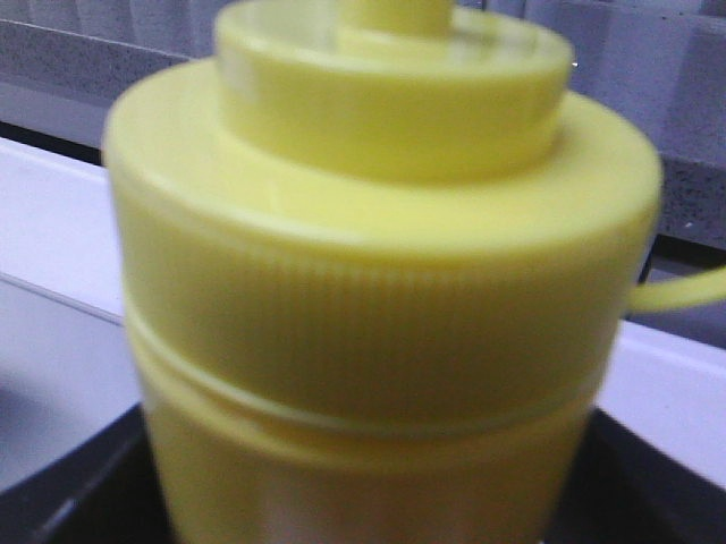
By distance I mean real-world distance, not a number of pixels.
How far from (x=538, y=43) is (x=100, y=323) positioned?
0.614ft

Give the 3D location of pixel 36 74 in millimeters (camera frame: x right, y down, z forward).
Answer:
(-238, -136, 415)

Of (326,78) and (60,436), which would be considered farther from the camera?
(60,436)

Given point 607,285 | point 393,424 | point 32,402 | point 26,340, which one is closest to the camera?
point 393,424

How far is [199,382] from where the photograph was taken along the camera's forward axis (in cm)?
5.1

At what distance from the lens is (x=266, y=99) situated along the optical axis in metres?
0.098

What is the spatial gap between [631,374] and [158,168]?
254 mm

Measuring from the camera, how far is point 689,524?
66 millimetres

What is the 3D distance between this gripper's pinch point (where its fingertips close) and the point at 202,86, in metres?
0.101

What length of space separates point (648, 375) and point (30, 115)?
0.475m

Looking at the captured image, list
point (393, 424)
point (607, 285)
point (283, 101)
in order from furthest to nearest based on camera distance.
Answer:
point (283, 101)
point (607, 285)
point (393, 424)

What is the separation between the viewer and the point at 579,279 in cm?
6.0

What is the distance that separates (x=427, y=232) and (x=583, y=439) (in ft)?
0.151

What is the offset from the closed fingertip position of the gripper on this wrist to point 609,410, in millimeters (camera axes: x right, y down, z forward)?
(109, 36, 135)

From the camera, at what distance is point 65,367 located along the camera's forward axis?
201 millimetres

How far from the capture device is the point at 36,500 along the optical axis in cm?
6.9

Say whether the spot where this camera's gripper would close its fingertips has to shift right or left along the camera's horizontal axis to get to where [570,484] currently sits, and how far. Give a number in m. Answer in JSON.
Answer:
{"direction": "right", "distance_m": 0.033}

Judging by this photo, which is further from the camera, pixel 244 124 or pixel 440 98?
pixel 244 124

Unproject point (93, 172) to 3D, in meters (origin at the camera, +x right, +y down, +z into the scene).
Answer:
(-0.200, -0.065, 0.422)

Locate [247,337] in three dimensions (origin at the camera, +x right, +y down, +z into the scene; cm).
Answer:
(-0.9, 0.7, 4.7)

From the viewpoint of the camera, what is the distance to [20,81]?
1.410 ft

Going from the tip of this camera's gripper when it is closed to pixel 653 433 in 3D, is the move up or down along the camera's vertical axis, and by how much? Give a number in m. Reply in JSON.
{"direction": "down", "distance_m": 0.043}

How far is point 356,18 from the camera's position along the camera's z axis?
0.418 feet

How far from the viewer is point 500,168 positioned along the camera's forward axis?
0.312 feet

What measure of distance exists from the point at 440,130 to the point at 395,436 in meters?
0.047

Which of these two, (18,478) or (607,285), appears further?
(18,478)
